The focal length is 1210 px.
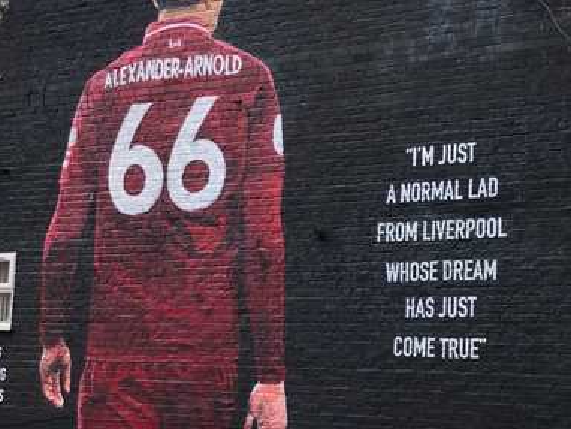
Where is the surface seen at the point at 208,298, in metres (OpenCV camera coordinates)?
(-0.82, 0.90, 12.97)

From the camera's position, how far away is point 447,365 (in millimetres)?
11388

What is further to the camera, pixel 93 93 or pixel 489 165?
pixel 93 93

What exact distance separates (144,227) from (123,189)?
1.79ft

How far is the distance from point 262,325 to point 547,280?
10.3ft

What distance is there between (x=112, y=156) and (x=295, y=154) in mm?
2411

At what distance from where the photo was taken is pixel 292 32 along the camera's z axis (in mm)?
12949

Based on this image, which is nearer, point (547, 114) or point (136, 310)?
point (547, 114)

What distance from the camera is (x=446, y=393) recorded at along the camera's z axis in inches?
447

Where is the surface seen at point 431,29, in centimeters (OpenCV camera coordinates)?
(146, -185, 1206)

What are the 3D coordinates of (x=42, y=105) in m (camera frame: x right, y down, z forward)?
(-2.90, -1.30, 14.67)

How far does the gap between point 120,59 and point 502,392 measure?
19.9ft

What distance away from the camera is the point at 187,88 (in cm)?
1356

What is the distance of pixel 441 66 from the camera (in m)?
11.9

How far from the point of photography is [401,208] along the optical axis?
11913 mm

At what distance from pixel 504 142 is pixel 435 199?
0.87m

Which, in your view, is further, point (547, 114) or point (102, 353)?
point (102, 353)

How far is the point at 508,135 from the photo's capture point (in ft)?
37.5

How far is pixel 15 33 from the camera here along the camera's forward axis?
15.1 m

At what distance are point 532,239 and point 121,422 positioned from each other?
200 inches

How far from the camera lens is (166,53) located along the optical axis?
1379 centimetres
